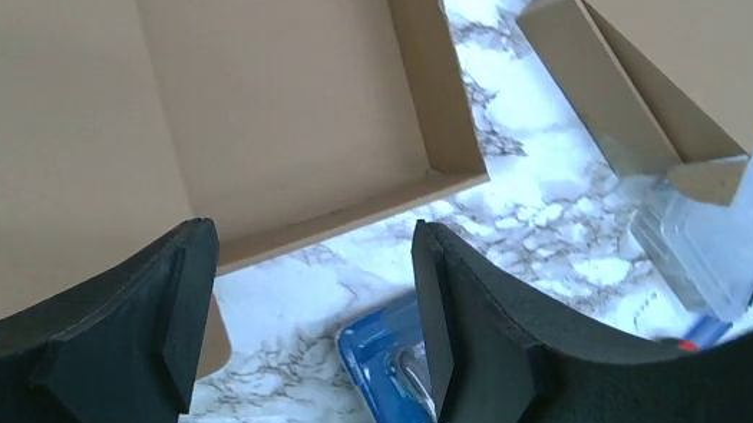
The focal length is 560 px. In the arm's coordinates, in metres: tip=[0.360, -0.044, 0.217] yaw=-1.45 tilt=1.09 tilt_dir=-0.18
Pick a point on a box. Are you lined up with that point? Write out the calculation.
Box: at (660, 27)
Spot straight below the gripper: (158, 237)
Gap right in the image ≈ 0.356 m
Gap up in the image ≈ 0.160 m
Image right, in the arm's axes = (cos(yaw), sin(yaw)) = (cos(-1.45), sin(-1.45)) = (0.121, -0.993)
Image up, in the arm's axes = (-sin(yaw), cos(yaw)) = (0.993, 0.121)
Move = gap right × image right + gap up × image up = 0.356 × (0.121, -0.993) + 0.160 × (0.993, 0.121) = (0.202, -0.334) m
Goal = tip + move = (0.360, -0.044) + (0.202, -0.334) = (0.562, -0.378) m
Length of the move = √(0.202² + (-0.334)²) = 0.390 m
Lined up (within 0.02 m)? 0.390 ≥ 0.02, so no
